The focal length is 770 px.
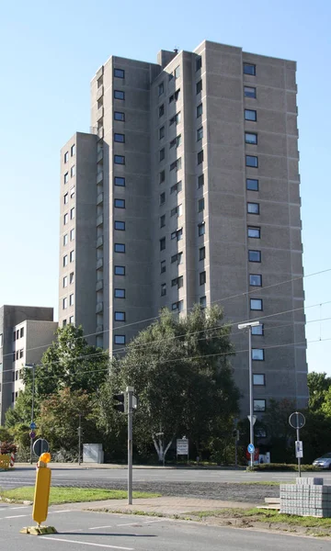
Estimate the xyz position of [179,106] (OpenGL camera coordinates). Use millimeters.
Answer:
(1401, 16587, -75875)

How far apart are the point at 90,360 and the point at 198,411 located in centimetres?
2101

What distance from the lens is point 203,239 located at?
70.5m

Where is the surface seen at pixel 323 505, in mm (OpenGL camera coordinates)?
(3082, -4502, -15086)

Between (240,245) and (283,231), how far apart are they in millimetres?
5324

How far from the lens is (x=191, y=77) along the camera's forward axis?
75.8 meters

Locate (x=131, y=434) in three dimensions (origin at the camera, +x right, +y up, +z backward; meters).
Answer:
(-0.95, -4.38, -21.19)

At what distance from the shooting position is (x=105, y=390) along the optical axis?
57750mm

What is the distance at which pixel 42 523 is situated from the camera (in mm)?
15516

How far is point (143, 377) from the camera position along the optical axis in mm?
55438

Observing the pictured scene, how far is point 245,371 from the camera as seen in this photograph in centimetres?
6919

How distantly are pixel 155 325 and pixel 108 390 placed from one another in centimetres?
700

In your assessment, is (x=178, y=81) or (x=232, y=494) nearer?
(x=232, y=494)

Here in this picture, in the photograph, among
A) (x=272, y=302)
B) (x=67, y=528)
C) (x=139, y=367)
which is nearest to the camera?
(x=67, y=528)

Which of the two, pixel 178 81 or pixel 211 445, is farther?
pixel 178 81

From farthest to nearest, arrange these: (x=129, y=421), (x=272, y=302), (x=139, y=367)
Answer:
(x=272, y=302) → (x=139, y=367) → (x=129, y=421)

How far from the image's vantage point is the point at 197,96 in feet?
244

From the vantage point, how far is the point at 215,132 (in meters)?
72.2

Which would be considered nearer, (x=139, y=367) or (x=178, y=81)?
(x=139, y=367)

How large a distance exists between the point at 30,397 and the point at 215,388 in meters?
26.0

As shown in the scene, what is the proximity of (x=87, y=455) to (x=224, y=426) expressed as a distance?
1051 cm

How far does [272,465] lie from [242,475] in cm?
949

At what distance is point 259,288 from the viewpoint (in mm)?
70750
